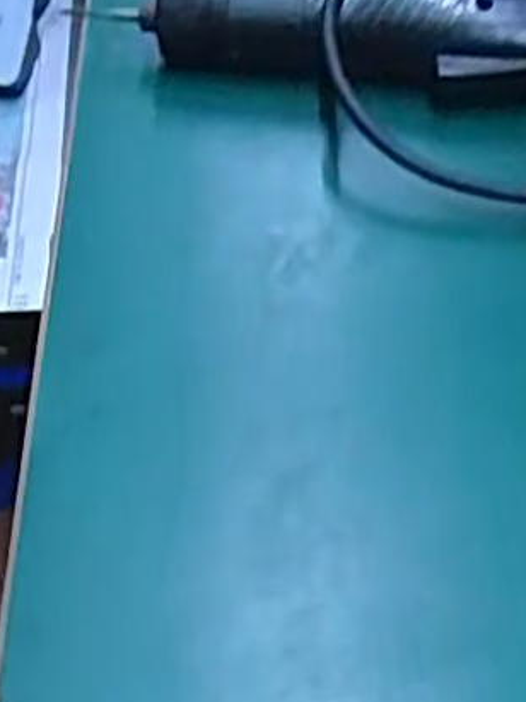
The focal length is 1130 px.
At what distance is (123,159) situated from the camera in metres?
0.500

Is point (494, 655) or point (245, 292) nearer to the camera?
point (494, 655)

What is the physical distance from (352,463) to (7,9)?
55.8 cm

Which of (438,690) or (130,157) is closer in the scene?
(438,690)

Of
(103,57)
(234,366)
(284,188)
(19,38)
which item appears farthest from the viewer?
(19,38)

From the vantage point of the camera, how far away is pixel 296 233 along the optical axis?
1.471 ft

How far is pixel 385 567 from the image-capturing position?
35.4 cm

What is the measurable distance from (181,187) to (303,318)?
0.088 metres

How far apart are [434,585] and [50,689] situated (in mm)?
123

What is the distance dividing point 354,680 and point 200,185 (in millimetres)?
227

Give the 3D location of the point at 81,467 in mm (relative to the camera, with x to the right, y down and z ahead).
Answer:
(-63, 41, 392)

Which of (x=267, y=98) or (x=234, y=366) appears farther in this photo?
(x=267, y=98)

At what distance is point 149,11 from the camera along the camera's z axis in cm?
50.3

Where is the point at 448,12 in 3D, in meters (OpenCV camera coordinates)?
(0.075, -0.133, 0.475)

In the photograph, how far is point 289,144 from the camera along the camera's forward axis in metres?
0.484

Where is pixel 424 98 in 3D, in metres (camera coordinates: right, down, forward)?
(0.068, -0.104, 0.493)

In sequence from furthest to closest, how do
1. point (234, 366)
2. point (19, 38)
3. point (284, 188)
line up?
1. point (19, 38)
2. point (284, 188)
3. point (234, 366)

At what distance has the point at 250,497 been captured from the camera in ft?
1.224

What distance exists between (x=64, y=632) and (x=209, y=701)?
2.06 inches

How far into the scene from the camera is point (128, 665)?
0.332 m

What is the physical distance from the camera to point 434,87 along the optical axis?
49.0cm

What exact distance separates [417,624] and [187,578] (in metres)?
0.074

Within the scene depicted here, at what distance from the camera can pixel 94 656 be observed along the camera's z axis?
336mm
